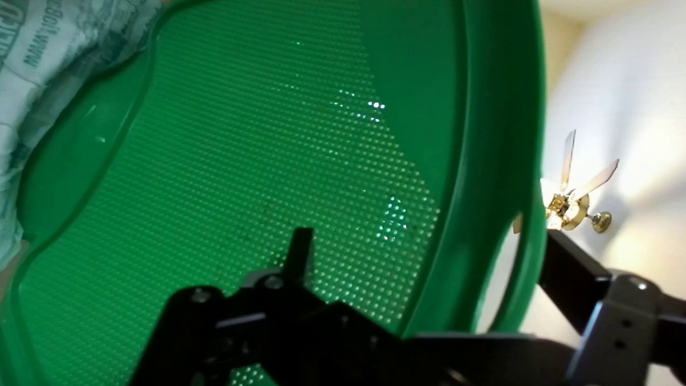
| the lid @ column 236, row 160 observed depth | 0.205 meters |
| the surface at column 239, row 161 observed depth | 0.204 meters |
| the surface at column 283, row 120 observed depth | 0.206 meters |
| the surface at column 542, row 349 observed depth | 0.091 meters |
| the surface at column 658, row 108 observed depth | 2.226 meters |
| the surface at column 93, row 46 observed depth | 0.200 meters |
